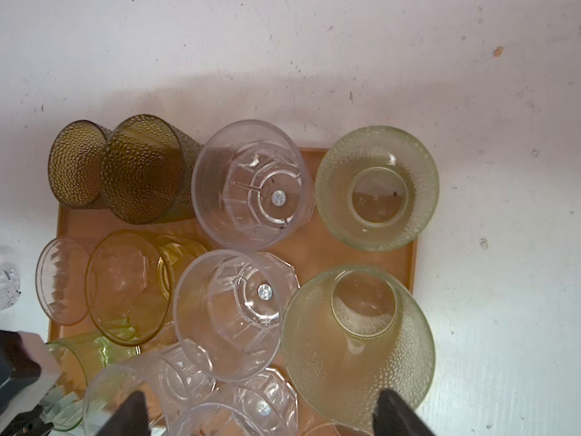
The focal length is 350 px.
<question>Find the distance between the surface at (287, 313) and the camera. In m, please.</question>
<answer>approximately 0.197 m</answer>
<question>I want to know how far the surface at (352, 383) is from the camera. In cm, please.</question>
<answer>approximately 21.9 cm</answer>
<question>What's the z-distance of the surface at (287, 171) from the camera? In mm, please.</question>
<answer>approximately 312 mm</answer>
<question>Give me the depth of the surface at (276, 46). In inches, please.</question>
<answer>approximately 12.8 in</answer>
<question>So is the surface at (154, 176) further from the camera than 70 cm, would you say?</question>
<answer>nope</answer>
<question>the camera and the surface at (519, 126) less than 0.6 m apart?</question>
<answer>yep</answer>
